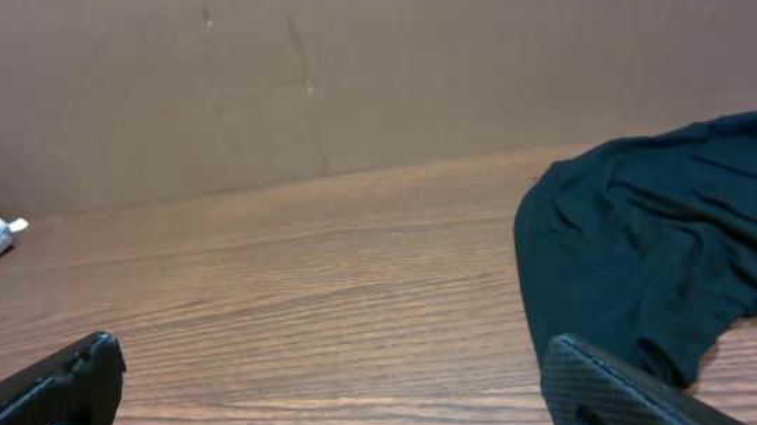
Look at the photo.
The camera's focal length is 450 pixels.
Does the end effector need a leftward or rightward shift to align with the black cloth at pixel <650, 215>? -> right
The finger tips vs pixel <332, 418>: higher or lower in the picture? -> higher
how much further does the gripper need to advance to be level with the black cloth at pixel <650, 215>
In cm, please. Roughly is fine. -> 29 centimeters
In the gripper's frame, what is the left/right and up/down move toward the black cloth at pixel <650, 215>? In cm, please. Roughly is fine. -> right: 28 centimeters, then down: 11 centimeters
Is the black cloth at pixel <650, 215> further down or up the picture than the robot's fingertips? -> up
